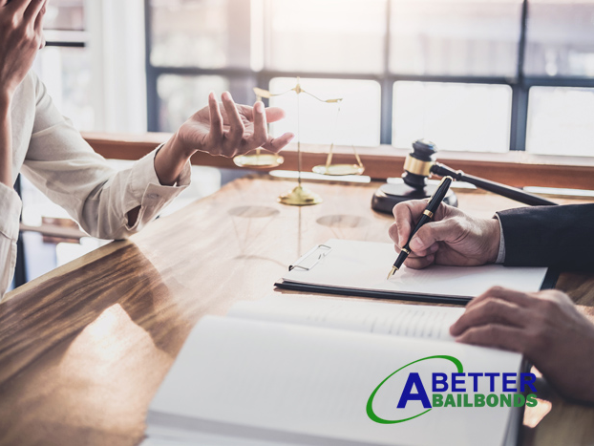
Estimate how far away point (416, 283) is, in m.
0.933
